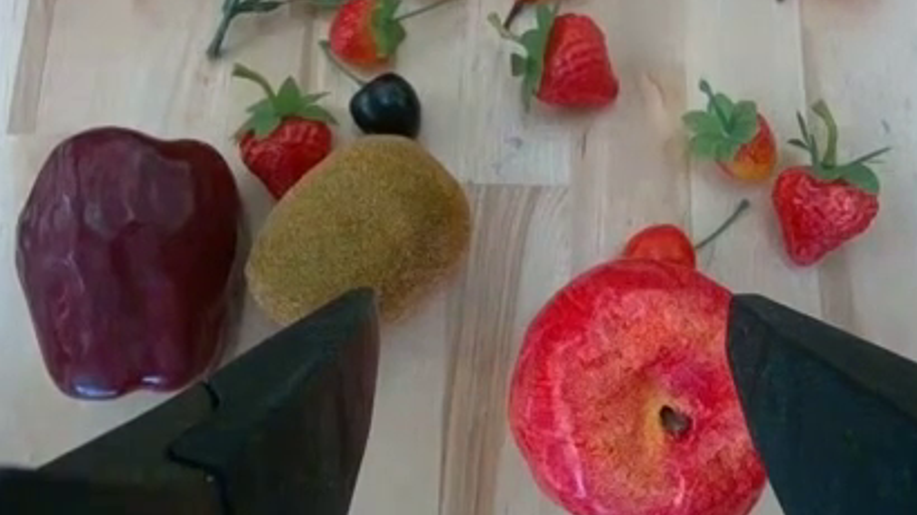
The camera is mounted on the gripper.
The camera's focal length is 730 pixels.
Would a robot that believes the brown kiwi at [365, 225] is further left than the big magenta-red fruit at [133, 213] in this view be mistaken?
yes
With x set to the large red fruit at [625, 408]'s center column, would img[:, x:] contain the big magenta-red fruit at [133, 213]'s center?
no
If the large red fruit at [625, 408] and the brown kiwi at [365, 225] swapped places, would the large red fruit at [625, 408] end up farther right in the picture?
no
